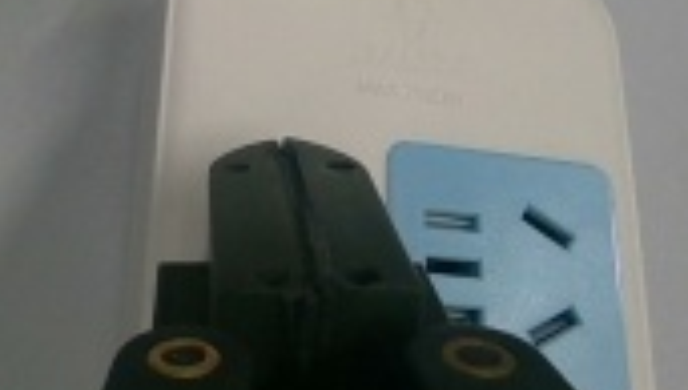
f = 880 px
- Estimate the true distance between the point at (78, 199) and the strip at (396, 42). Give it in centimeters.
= 5.5
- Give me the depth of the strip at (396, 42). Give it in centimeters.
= 12.9
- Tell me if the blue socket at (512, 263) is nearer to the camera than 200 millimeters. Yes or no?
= yes
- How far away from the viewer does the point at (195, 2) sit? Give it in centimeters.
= 12.0
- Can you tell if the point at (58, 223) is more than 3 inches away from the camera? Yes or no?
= yes
